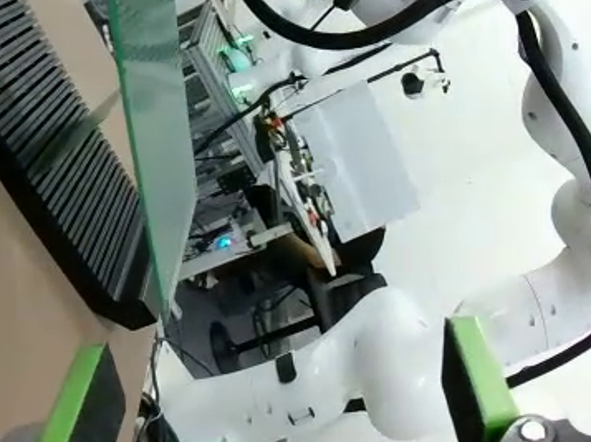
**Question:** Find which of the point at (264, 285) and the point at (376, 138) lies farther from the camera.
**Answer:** the point at (264, 285)

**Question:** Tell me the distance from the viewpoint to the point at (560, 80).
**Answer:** 0.61 m

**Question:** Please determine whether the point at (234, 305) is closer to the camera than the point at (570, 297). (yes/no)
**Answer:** no

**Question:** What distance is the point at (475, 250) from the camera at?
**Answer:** 4.09 m

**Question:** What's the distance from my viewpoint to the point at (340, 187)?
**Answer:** 2.70 m

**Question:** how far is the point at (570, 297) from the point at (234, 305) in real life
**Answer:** 3.13 m

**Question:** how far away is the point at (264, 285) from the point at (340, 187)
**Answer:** 1.20 m

